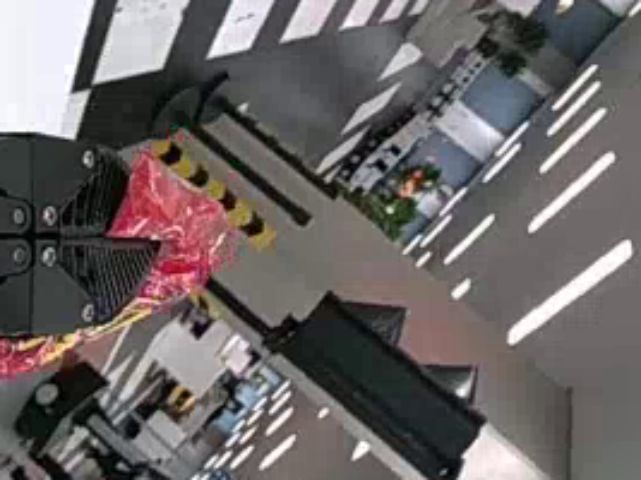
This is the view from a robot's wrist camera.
Let me know the depth of the point at column 399, row 205. Measure in m.
10.71 m.
how far the point at column 584, row 358 from the point at column 495, row 123
Measure in m.
11.60 m.
What's the depth of the point at column 349, row 150 in this frame? Measure in m.
9.06 m.
